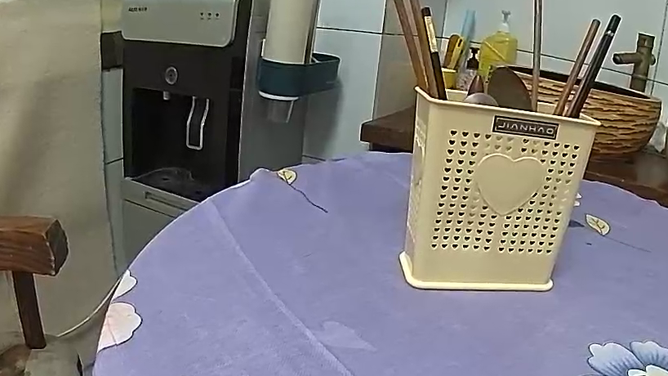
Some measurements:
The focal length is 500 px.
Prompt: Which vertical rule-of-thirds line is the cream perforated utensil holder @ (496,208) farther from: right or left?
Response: Left

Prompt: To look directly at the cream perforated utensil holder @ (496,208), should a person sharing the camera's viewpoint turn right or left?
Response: Right

